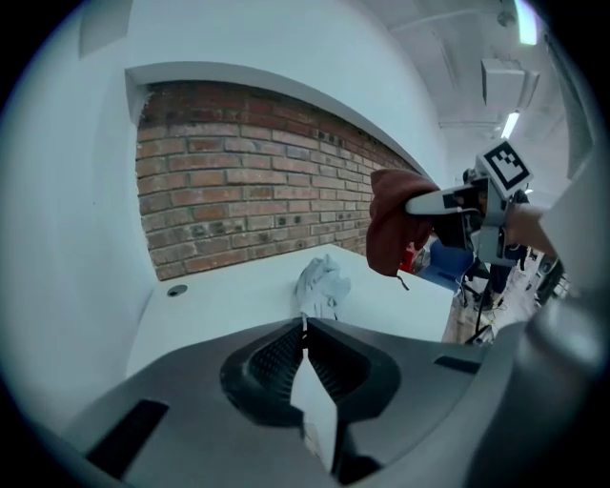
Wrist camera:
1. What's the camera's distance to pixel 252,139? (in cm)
46.2 centimetres
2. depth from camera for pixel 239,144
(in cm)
44.4 centimetres
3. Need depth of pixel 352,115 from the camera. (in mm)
569 millimetres
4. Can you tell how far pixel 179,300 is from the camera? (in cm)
31.7 centimetres
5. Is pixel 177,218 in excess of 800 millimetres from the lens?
No
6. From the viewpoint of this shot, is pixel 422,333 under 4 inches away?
No
